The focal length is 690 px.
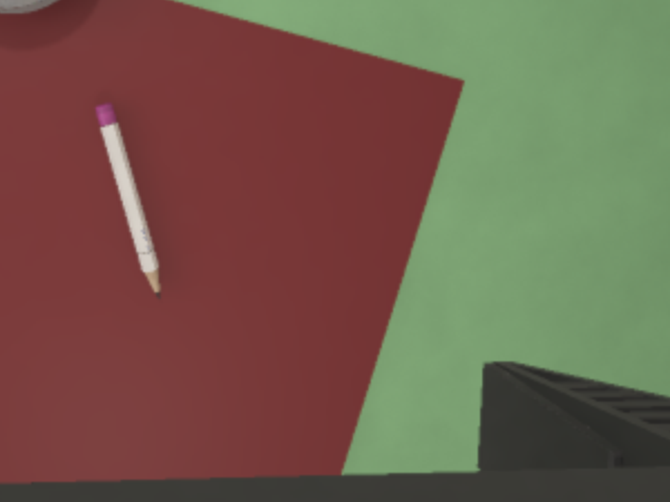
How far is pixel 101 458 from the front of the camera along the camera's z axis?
0.38m

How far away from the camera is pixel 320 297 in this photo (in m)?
0.40

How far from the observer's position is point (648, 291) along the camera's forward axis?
1.549 ft

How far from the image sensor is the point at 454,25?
1.289ft

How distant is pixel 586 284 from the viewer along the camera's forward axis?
0.46 meters

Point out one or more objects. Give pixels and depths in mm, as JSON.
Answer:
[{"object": "pencil", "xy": [128, 192], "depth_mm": 345}]

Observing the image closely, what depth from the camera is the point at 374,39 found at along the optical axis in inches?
14.95
